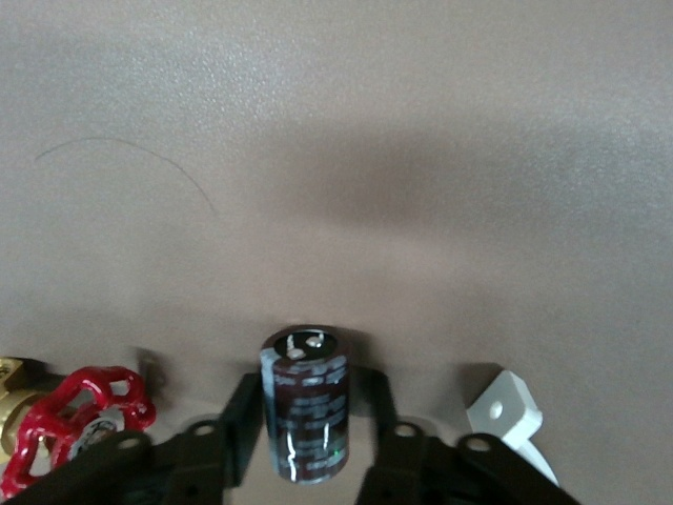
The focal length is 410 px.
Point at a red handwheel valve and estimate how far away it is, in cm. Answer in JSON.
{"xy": [79, 417], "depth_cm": 12.9}
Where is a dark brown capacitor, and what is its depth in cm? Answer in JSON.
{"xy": [305, 405], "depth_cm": 12.8}
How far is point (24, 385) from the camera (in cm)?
16.0
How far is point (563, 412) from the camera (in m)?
0.156
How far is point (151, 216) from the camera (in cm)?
14.3
